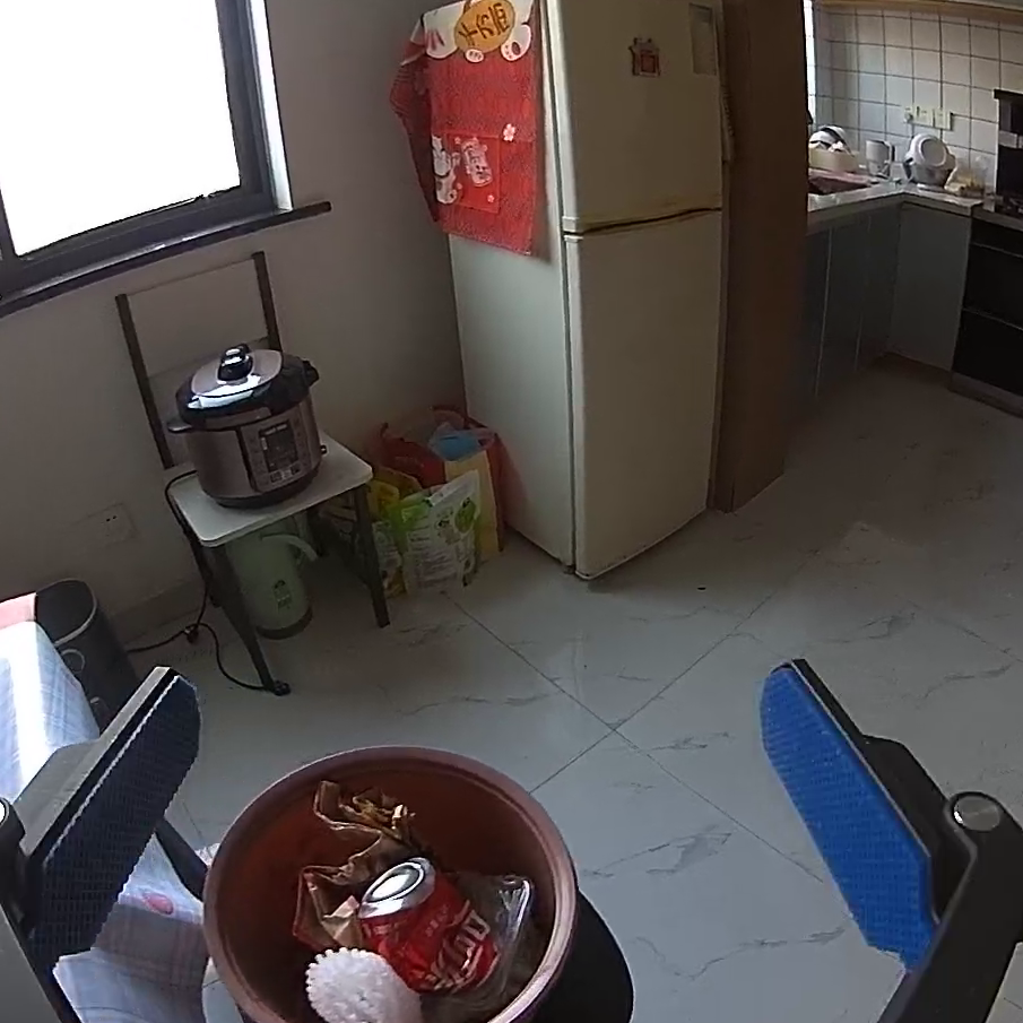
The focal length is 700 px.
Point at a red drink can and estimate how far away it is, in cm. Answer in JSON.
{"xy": [424, 928], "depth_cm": 40.0}
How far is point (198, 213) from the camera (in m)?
1.52
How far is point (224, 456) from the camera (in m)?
1.27
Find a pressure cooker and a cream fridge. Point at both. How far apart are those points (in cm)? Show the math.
Pressure cooker: at (254, 431), depth ≈ 125.0 cm
Cream fridge: at (616, 261), depth ≈ 133.8 cm
Difference in the image plane ≈ 77.4 cm
Depth difference = 133.8 - 125.0 = 8.8 cm
Straight-line distance = sqrt(difference in the image plane^2 + depth difference^2) = sqrt(77.4^2 + 8.8^2) = 77.9 cm
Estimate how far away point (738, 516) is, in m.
1.89
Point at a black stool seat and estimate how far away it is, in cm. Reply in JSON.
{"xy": [588, 973], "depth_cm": 53.8}
